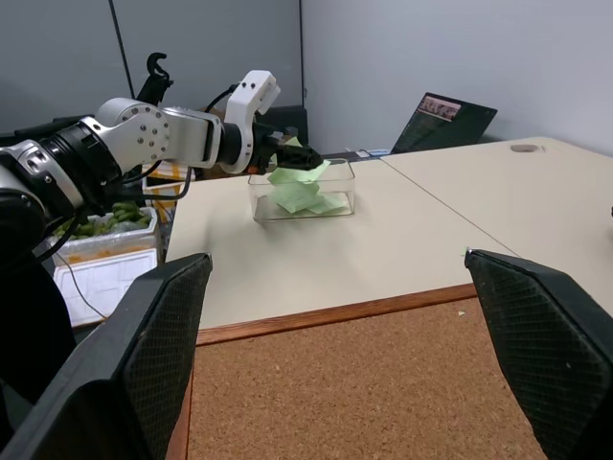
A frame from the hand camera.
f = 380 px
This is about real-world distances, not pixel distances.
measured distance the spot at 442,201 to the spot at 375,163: 21.7 cm
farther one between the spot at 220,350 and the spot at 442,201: the spot at 442,201
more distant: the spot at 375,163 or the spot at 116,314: the spot at 375,163
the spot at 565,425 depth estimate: 6.4 cm
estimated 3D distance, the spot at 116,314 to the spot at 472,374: 31.5 cm
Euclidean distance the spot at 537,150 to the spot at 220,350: 85.5 cm
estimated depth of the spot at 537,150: 85.7 cm
